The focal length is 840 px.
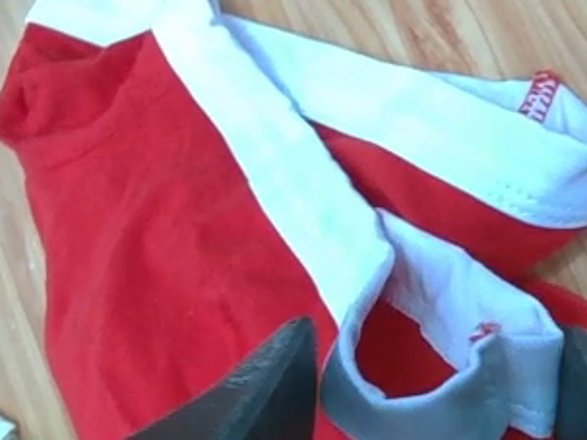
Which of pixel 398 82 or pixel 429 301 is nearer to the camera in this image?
pixel 429 301

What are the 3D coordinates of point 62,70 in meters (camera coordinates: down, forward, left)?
(-0.040, 0.243, 0.061)

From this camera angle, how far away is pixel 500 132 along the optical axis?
164 millimetres

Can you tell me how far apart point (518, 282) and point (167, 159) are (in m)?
0.10

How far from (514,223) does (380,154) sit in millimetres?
36

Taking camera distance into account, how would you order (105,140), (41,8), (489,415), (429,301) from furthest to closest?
(41,8), (105,140), (429,301), (489,415)

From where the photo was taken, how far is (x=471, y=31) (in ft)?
0.60

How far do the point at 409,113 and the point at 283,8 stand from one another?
0.198 ft

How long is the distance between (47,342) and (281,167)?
0.296 ft

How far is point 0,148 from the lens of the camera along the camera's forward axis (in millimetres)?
337

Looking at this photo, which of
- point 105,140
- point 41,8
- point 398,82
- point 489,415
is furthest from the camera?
point 41,8

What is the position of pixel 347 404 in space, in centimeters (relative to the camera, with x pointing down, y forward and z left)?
(3.2, 14.4, -1.0)

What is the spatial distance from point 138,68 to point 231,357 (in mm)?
83

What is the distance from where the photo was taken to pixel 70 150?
240mm

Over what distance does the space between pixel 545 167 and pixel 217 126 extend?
0.09 meters

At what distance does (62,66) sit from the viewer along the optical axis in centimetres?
24.5

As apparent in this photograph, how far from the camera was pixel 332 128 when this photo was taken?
19.7cm

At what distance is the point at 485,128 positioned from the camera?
16.7 cm

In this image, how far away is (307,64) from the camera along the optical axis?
0.688 ft

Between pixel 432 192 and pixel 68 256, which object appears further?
pixel 68 256

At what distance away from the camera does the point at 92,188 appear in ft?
0.77

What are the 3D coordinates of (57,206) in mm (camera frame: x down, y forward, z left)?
(-3, 241, 62)

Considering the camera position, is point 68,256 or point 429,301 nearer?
point 429,301
